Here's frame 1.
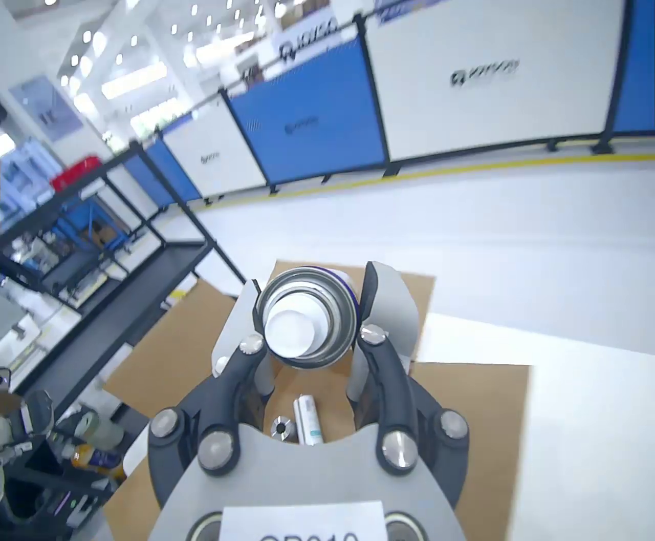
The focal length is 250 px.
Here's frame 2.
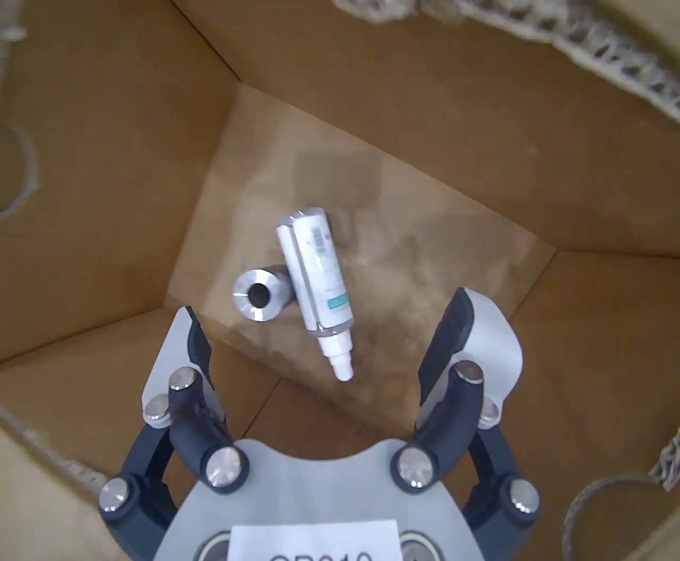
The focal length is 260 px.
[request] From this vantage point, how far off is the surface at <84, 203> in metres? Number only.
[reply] 0.152
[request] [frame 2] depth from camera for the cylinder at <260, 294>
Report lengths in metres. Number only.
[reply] 0.195
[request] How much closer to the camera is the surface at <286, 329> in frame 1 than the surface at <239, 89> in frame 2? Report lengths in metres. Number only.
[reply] 0.127
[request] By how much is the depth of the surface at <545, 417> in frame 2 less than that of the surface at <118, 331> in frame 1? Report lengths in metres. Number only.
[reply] 0.528
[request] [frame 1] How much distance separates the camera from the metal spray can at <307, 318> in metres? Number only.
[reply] 0.088
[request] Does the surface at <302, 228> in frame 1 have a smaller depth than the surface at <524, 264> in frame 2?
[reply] No.
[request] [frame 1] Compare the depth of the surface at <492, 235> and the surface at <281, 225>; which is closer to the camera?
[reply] surface at <492, 235>
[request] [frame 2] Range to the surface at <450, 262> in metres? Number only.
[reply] 0.213
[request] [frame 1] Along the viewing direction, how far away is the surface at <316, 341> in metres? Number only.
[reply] 0.088
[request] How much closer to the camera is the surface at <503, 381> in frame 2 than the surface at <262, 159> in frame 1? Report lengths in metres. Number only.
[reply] 2.769
